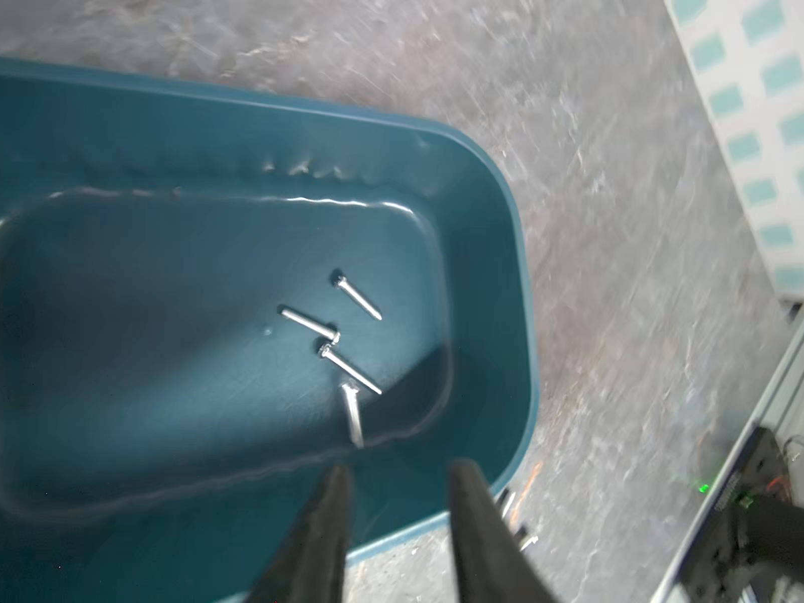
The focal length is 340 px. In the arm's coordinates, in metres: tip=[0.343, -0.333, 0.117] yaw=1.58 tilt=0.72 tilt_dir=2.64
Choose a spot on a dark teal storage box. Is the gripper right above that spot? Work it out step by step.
Dark teal storage box: at (525, 323)
Where the gripper would land: (324, 416)
Error right in the picture ≈ 0.086 m
Error up in the picture ≈ 0.045 m
Picture right, in the arm's axes = (cos(yaw), sin(yaw)) = (cos(1.58), sin(1.58)) = (-0.009, 1.000)
Picture up, in the arm's axes = (-sin(yaw), cos(yaw)) = (-1.000, -0.009)
Move = error right × picture right + error up × picture up = 0.086 × (-0.009, 1.000) + 0.045 × (-1.000, -0.009) = (-0.046, 0.086) m
New position = tip + move = (0.343, -0.333) + (-0.046, 0.086) = (0.297, -0.247) m
Distance to move = √((-0.046)² + 0.086²) = 0.098 m
Lined up (within 0.02 m)? 0.098 ≥ 0.02, so no
